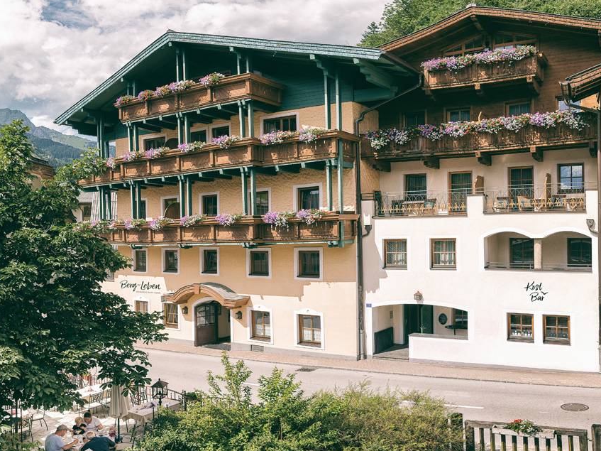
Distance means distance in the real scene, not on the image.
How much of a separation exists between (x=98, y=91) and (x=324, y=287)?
57.2 feet

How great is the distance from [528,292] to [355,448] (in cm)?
1227

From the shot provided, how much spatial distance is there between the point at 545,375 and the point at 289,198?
1352cm

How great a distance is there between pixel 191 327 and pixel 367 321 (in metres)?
10.4

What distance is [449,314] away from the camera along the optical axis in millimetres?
25708

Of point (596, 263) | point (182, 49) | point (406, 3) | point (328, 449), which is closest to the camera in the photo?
point (328, 449)

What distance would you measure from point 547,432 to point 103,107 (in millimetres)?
30395

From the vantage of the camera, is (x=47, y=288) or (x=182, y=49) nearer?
(x=47, y=288)

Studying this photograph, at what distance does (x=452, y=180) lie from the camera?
84.1ft

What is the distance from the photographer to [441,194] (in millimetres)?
25701

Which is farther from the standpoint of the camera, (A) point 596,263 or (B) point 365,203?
(B) point 365,203

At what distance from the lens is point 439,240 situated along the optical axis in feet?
78.3

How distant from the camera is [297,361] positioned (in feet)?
85.1

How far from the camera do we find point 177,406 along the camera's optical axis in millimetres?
17047

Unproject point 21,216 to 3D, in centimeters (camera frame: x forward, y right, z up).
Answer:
(1361, -627, 20)

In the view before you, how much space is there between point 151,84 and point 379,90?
47.2 ft

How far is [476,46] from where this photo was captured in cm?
2534

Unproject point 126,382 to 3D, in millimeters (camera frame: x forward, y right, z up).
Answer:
(14372, -4199, -3806)

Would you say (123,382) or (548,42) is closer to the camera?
(123,382)

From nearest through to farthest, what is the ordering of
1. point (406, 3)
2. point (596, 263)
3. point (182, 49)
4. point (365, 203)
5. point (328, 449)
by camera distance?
point (328, 449), point (596, 263), point (365, 203), point (182, 49), point (406, 3)

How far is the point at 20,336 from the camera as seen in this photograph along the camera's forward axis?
12779 mm

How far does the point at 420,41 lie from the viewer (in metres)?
25.8

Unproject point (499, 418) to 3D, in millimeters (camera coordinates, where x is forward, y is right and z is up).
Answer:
(16692, 5841, -5677)
